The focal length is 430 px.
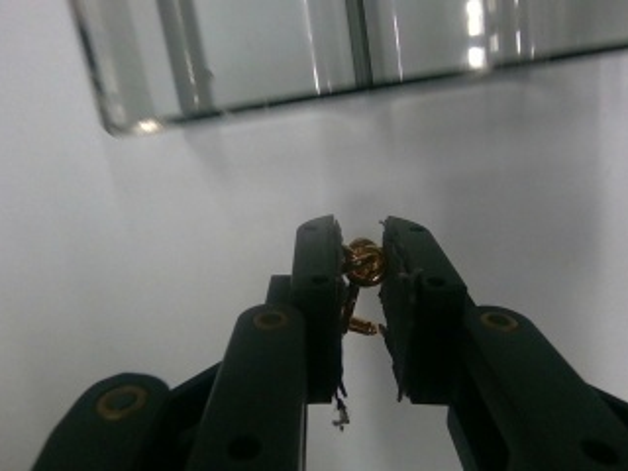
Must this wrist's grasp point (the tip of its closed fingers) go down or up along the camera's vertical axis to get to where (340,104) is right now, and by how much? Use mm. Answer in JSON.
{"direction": "up", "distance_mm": 48}

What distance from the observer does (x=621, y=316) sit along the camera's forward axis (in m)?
0.157

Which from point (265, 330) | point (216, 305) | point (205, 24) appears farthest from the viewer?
point (216, 305)

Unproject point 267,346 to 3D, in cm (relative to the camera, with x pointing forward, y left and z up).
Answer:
(6.6, 0.7, -1.7)

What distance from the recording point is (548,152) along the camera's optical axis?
14.0 cm

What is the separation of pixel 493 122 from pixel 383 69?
1.57 inches

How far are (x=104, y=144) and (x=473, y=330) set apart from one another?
12.1cm

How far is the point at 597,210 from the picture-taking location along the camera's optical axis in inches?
5.75

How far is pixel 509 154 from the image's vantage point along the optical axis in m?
0.140

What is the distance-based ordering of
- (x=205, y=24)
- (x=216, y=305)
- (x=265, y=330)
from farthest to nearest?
(x=216, y=305), (x=205, y=24), (x=265, y=330)

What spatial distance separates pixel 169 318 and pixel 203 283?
1.8 cm

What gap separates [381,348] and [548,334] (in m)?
0.063

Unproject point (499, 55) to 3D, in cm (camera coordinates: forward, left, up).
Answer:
(13.2, -5.8, 5.6)

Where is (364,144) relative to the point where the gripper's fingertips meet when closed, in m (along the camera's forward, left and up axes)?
(0.025, -0.006, 0.036)

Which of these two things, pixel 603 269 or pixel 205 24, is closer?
pixel 205 24

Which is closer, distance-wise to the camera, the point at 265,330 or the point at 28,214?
the point at 265,330

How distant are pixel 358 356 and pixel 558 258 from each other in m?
0.080

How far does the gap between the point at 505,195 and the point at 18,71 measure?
15.9cm

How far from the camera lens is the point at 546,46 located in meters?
0.132

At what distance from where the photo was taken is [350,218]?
0.144 m

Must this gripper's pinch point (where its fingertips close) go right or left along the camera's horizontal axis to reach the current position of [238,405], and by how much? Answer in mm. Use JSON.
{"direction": "left", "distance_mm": 19}

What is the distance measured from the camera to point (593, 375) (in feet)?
0.536

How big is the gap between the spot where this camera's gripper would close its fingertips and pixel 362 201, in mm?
36

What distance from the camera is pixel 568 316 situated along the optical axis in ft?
0.512

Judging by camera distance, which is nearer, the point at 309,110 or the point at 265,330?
the point at 265,330

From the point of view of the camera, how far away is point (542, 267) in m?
0.151

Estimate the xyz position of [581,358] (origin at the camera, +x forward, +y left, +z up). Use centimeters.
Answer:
(16.1, -10.2, -4.7)
